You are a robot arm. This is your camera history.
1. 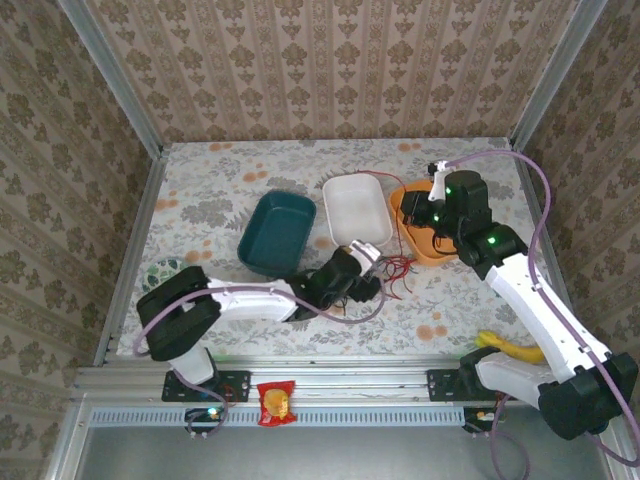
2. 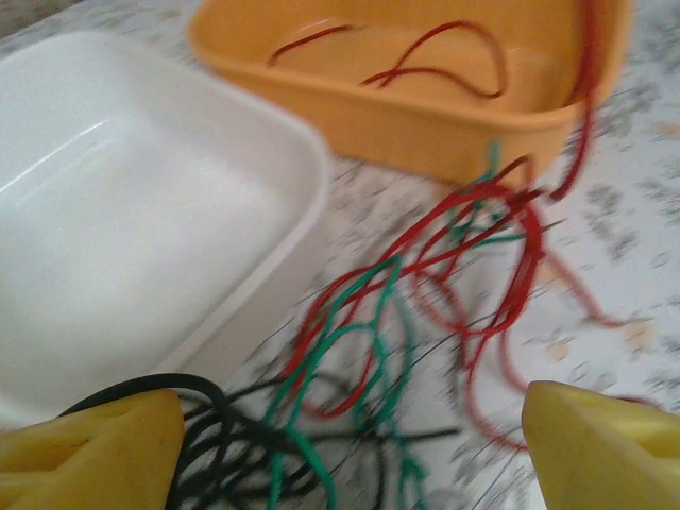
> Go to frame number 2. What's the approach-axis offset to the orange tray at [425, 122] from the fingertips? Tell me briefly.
Around 5.6 inches forward.
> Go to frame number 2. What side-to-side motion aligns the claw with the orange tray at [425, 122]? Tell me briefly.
It comes to 1.5 inches to the right.
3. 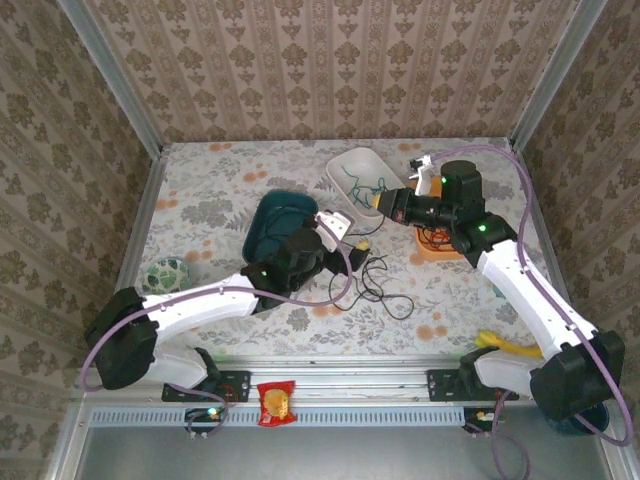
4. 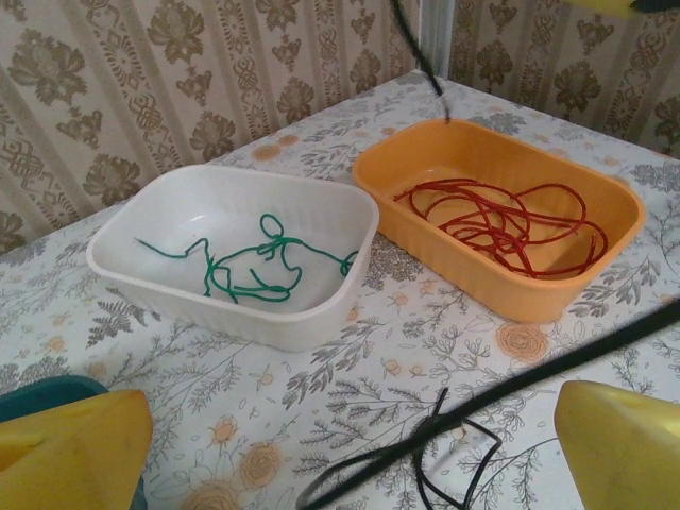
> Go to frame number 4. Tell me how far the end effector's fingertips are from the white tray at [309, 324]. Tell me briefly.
The fingertips are 8.1 inches from the white tray at [309, 324].
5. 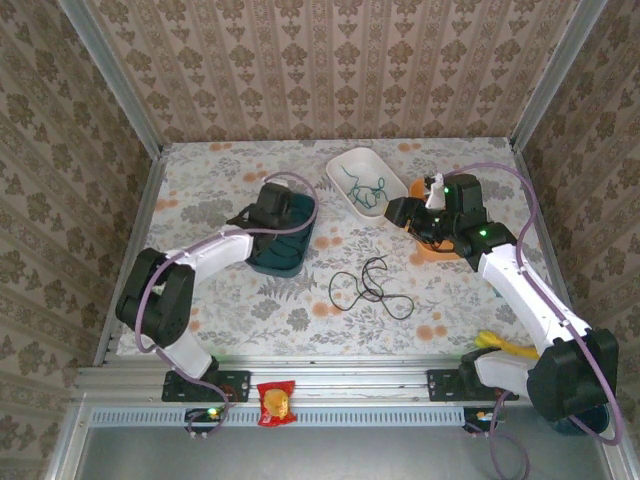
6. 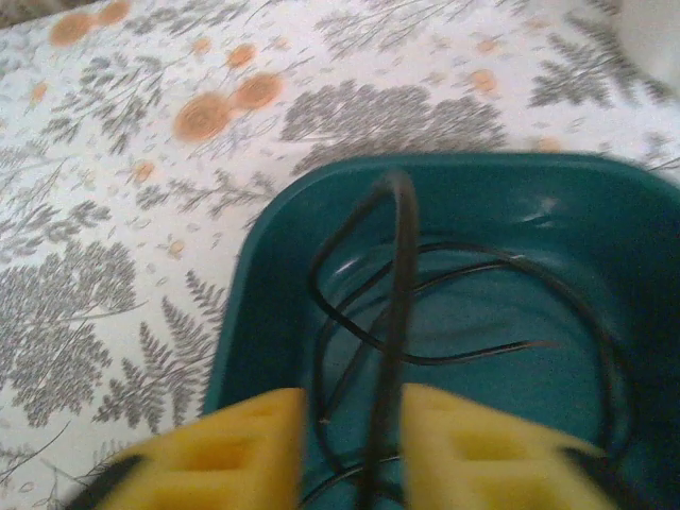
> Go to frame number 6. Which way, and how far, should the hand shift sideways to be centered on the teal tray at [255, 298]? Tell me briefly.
I'd say 1.4 inches to the left.
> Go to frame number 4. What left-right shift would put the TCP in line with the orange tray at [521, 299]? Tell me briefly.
Best guess: 5.2 inches to the right.
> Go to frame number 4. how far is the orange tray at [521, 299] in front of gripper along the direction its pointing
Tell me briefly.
Close to 7.8 inches.
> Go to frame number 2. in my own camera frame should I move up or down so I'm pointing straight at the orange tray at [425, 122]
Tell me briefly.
In the picture, up.
